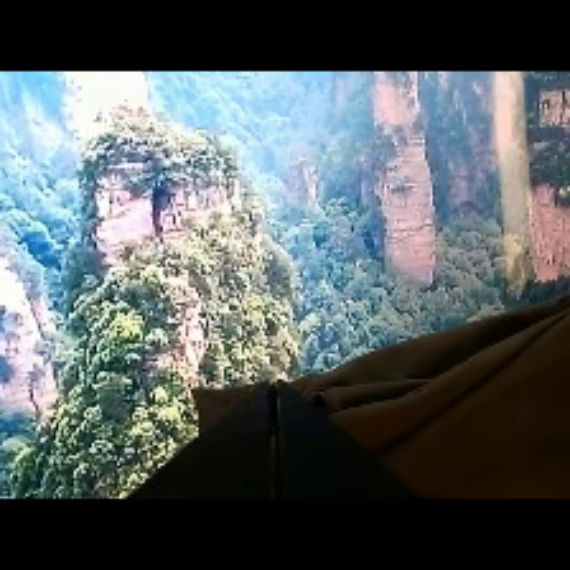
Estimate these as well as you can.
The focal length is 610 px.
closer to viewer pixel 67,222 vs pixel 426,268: pixel 67,222
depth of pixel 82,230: 363 mm
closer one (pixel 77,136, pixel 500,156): pixel 77,136
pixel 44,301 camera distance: 360 mm
